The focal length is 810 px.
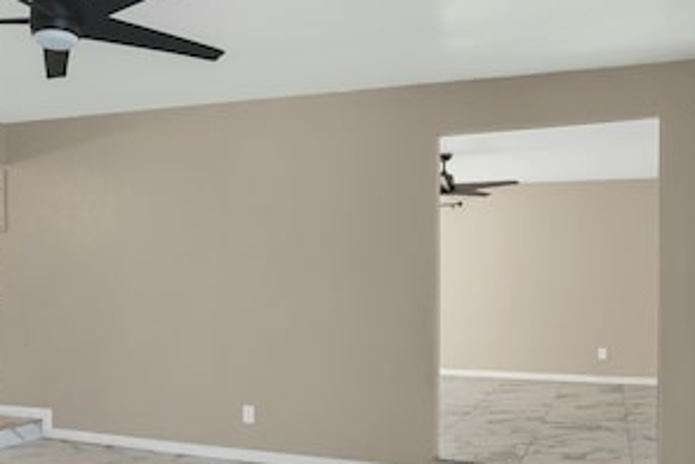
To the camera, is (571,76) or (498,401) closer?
(571,76)

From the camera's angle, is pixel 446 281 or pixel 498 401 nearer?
pixel 498 401

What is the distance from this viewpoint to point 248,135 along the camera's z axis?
218 inches

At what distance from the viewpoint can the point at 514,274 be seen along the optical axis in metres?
9.70

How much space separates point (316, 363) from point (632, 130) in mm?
3192

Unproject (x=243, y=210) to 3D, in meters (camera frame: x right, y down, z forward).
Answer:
(-0.72, -0.14, 5.53)

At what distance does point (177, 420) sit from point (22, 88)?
2.50 m

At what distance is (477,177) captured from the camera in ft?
29.7

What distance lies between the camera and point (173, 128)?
225 inches

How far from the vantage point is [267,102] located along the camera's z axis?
551cm

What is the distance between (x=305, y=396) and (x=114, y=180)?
84.3 inches

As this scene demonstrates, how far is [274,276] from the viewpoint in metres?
5.43

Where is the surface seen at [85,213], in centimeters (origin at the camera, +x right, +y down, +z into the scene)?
(-198, -15, 592)

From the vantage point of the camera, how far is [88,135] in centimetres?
593

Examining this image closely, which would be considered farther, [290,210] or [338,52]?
[290,210]

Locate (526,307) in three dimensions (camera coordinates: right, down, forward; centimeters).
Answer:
(198, 89, 966)

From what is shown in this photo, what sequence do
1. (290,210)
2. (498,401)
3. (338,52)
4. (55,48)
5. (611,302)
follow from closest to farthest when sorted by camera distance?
(55,48) → (338,52) → (290,210) → (498,401) → (611,302)

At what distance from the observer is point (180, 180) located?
568 centimetres

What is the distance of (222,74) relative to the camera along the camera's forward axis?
16.1ft

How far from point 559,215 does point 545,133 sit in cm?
324

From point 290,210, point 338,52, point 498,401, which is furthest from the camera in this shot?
point 498,401

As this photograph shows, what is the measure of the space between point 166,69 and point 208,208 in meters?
1.18

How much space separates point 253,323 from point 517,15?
2567mm
